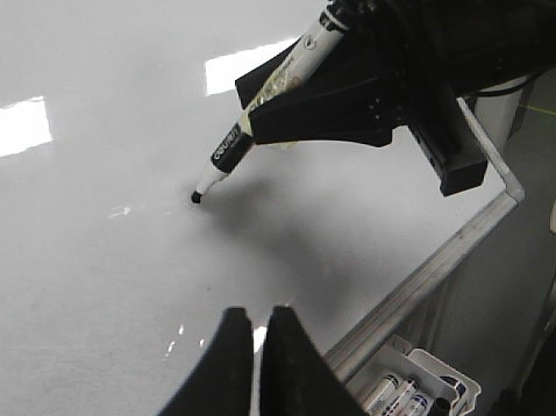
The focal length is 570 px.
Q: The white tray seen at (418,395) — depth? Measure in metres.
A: 0.545 metres
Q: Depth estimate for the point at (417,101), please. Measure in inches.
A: 11.8 inches
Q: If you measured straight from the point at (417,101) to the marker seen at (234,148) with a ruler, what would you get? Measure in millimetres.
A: 102 millimetres
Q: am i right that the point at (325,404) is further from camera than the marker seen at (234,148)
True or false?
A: false
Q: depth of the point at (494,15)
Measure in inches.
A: 11.4 inches
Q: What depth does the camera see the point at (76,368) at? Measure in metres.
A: 0.263 metres
